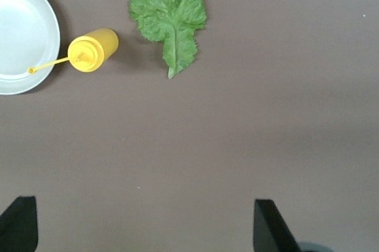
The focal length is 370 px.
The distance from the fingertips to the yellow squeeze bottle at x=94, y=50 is 33.6 centimeters.
